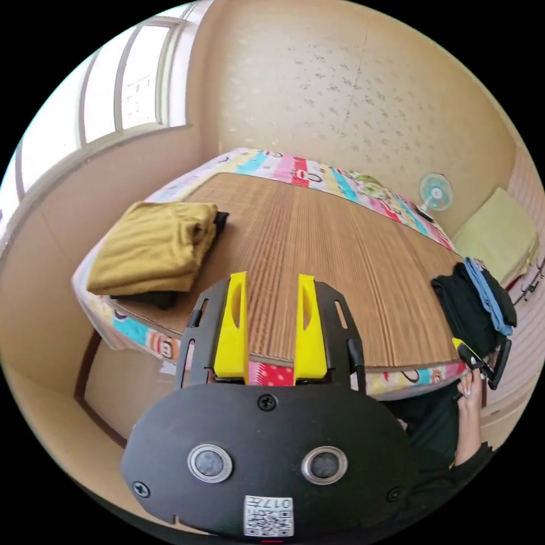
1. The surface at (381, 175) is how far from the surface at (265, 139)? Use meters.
1.20 m
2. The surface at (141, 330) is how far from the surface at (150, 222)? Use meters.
0.25 m
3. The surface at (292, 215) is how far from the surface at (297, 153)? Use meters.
1.20 m
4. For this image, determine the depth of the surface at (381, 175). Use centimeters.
120 cm
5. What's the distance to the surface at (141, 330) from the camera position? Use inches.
10 in
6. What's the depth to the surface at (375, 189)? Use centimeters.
105 cm
